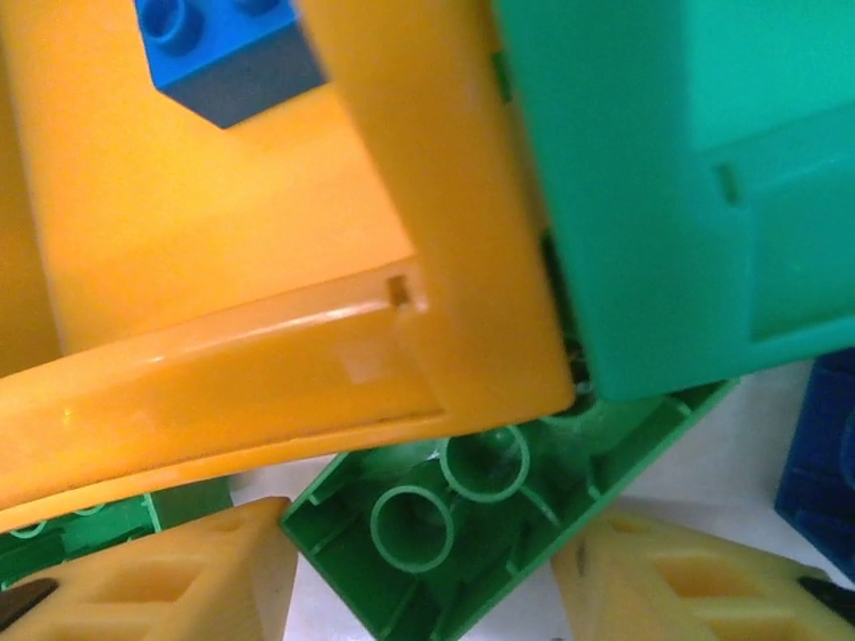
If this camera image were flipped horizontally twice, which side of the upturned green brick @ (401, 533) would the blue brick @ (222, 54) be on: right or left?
left
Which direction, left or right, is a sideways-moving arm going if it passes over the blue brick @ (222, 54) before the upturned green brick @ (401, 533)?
right
